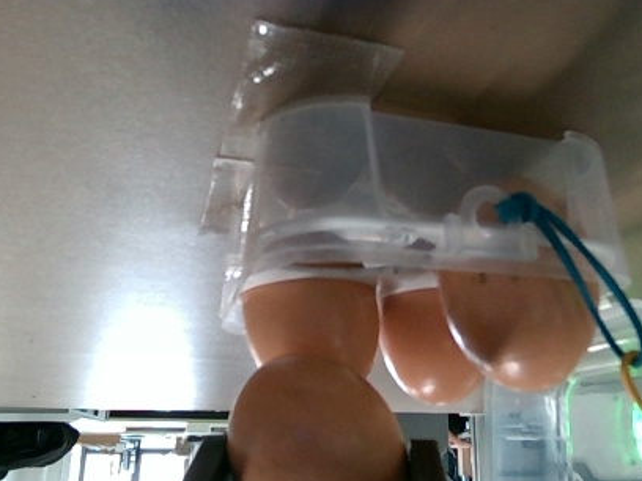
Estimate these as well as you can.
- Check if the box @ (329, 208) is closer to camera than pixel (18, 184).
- yes
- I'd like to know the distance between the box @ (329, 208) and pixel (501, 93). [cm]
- It's about 4.5 centimeters.
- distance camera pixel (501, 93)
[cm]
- The camera is 13.1 centimeters from pixel (501, 93).
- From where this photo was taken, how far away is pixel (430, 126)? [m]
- The depth is 0.141 meters.
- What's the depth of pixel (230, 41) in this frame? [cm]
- Around 11.9 centimeters.
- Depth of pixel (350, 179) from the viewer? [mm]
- The depth is 131 millimeters.
